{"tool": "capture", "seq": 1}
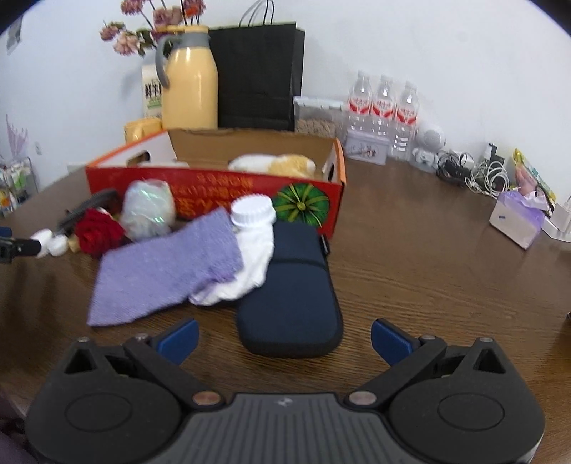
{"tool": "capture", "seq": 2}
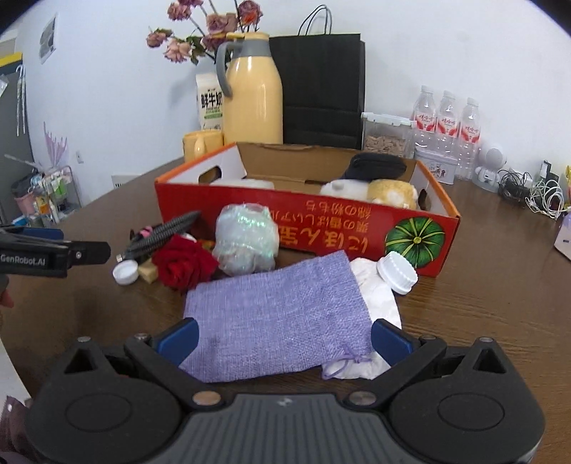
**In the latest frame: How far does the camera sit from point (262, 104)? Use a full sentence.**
Relative to the camera, point (262, 104) sits at a depth of 0.489 meters.

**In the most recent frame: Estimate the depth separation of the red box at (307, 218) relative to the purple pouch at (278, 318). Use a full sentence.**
Along the optical axis, the red box at (307, 218) is offset behind the purple pouch at (278, 318) by 0.052 meters.

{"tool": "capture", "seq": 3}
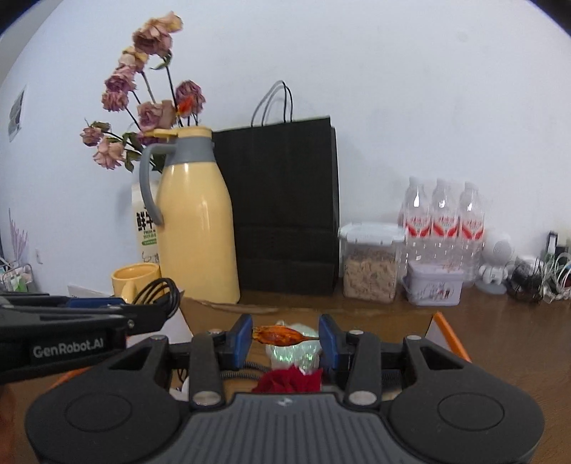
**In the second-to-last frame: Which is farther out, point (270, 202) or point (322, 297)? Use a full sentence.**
Comparing point (322, 297) and point (270, 202), the more distant object is point (270, 202).

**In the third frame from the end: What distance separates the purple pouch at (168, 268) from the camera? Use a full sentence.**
The distance from the camera to the purple pouch at (168, 268) is 0.213 meters.

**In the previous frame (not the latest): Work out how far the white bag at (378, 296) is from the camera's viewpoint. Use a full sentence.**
The range from the camera to the white bag at (378, 296) is 0.204 meters.

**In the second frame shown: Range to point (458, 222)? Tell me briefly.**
The image puts point (458, 222) at a depth of 0.204 meters.

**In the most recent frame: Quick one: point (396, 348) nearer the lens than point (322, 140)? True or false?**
True

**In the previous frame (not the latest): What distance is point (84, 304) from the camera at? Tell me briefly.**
Measured from the camera, point (84, 304) is 0.210 meters away.

